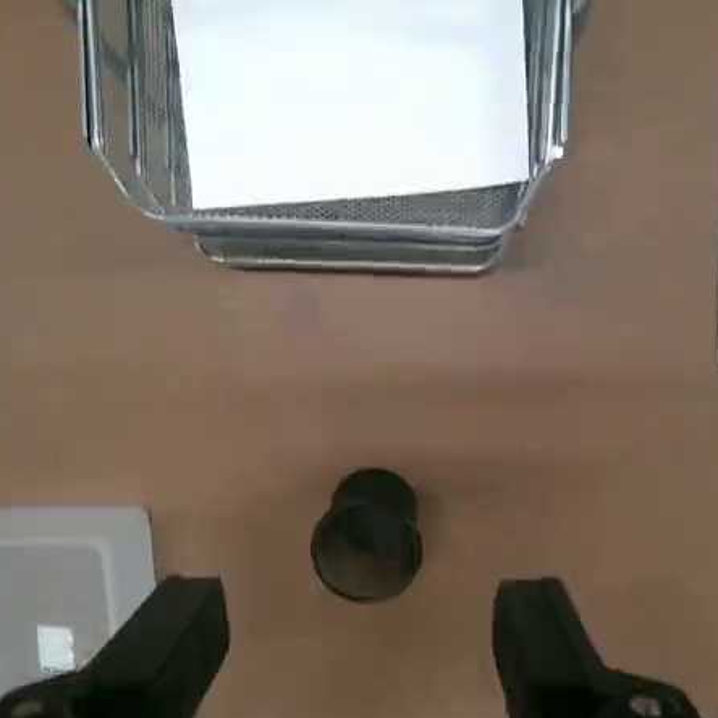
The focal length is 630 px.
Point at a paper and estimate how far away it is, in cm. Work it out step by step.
Location: (319, 97)
Edges: (183, 104), (526, 91)
Apparent size = sqrt((526 - 183)^2 + (104 - 91)^2) = 343 px
Real size: about 20.9 cm
Distance from the camera = focal length * real size / apparent size = 630 * 20.9 / 343 = 38.4 cm
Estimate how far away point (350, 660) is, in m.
0.624
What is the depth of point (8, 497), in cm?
60.0
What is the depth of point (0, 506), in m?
0.602
